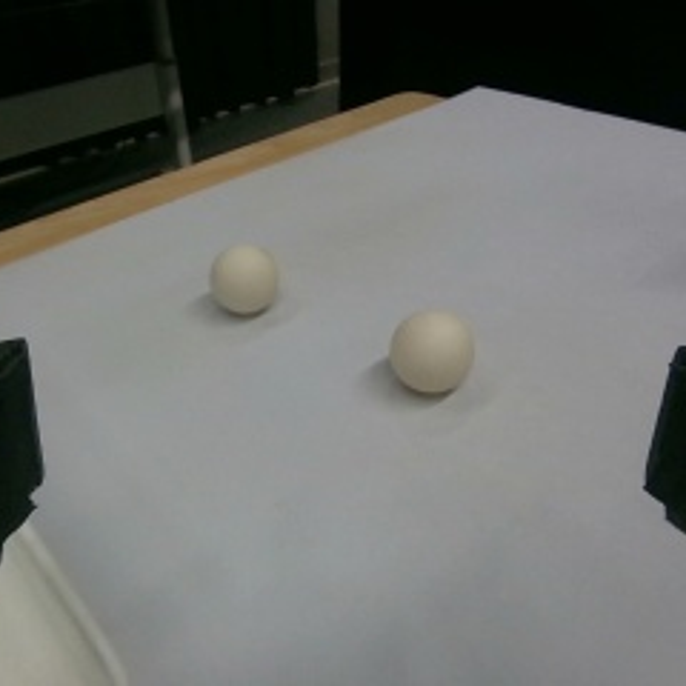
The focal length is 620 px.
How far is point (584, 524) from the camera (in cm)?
24.1
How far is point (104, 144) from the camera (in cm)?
219.3
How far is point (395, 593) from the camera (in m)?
0.222
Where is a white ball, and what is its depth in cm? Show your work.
Location: (430, 355)
Edges: (390, 353), (473, 353)
Apparent size = 473 - 390 = 83 px
True size ≈ 3.8 cm
Distance from the camera = focal length · true size / apparent size = 620 · 3.8 / 83 = 28.4 cm
